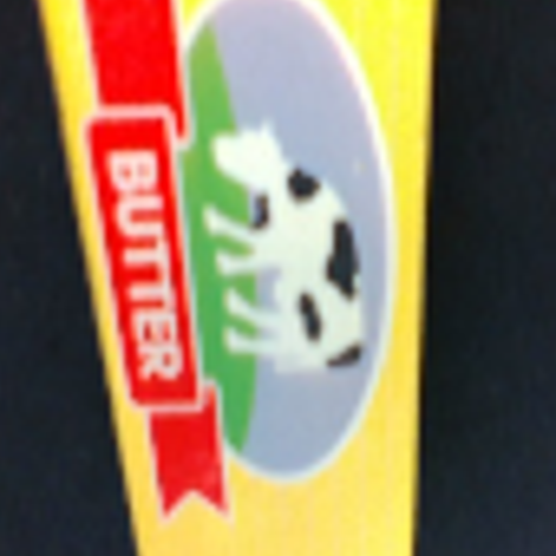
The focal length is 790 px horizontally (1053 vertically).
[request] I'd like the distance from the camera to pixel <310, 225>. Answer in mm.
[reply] About 71 mm.
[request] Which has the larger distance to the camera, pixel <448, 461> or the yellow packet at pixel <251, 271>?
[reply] Pixel <448, 461>.
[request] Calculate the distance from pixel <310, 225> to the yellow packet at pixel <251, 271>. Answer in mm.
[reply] About 6 mm.
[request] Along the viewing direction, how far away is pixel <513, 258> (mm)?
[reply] About 88 mm.
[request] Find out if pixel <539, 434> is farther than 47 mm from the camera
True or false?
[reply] True.
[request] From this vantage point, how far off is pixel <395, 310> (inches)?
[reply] About 3.0 in.
